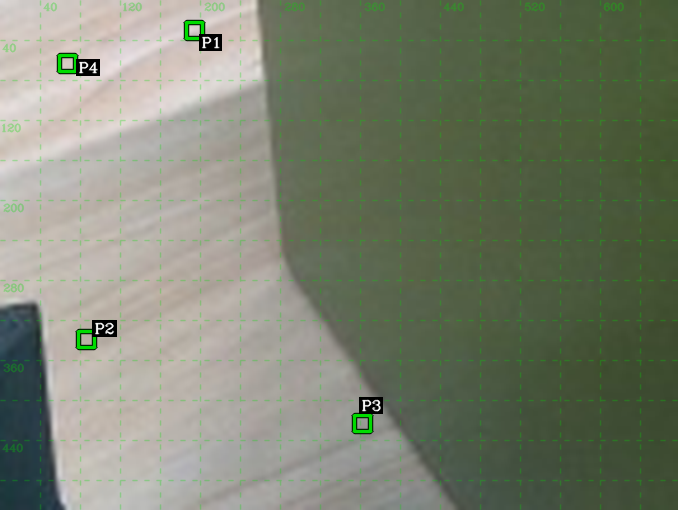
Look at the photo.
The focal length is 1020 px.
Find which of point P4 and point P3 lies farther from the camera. point P4
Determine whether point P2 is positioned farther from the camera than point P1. no
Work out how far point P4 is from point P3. ~139 mm
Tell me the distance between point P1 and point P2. ~108 mm
